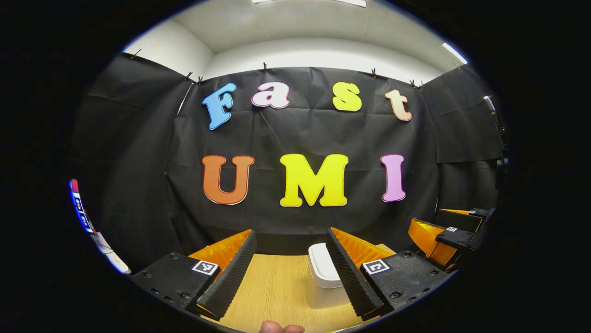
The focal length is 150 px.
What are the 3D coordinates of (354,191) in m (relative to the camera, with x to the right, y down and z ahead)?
(0.310, 0.137, 0.710)

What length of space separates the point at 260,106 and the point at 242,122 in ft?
0.522

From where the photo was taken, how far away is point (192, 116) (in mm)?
734

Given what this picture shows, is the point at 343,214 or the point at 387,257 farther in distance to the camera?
the point at 343,214

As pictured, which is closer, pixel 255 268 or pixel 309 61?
pixel 255 268

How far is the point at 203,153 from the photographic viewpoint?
730 mm

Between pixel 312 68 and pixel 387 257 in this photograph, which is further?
pixel 312 68

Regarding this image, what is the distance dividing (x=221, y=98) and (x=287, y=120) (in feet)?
1.671

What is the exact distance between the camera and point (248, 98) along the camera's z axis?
0.798 metres

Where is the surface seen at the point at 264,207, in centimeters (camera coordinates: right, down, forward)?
(-15.3, 23.0, 70.8)

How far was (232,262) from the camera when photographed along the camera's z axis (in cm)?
7.6

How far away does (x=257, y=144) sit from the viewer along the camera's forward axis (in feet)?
2.494

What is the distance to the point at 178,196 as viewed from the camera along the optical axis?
2.078ft

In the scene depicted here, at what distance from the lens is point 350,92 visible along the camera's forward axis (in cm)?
78.8

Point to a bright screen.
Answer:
[80,211]

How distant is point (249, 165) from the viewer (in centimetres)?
73.9

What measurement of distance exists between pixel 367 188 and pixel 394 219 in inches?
12.79

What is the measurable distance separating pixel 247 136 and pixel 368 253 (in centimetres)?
80.2
